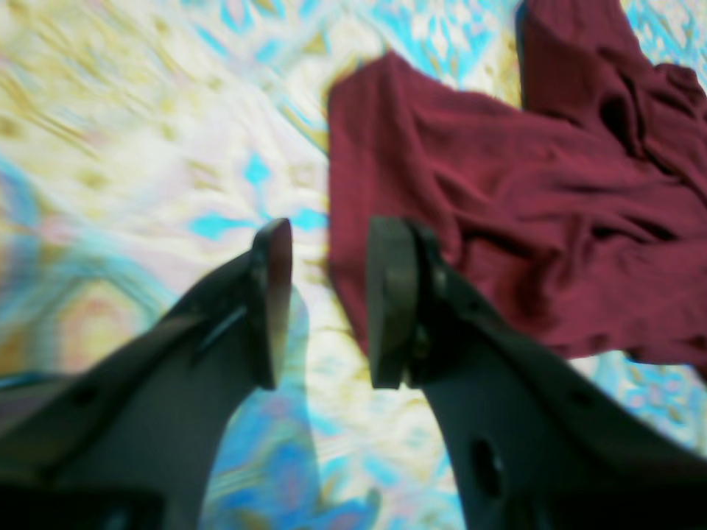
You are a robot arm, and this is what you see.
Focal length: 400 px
Tell me how far into the scene the spot at pixel (429, 375) sits, measured from the camera. (Unit: cm) Digits only.

9.4

farther from camera: the spot at pixel (542, 272) or the spot at pixel (298, 441)?

spot at pixel (542, 272)

How far do you reckon the spot at pixel (26, 303) is from the spot at pixel (298, 441)? (Unit: cm) Digits only.

11.1

